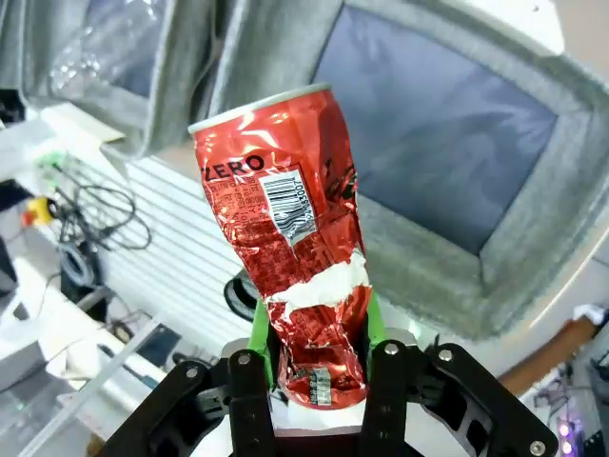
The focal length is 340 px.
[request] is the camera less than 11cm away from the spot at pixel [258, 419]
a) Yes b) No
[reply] a
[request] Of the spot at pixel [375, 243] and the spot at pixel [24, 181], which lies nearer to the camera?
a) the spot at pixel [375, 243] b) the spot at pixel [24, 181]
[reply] a
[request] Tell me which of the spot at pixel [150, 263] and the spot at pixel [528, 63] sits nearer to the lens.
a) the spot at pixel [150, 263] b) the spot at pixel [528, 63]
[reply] b
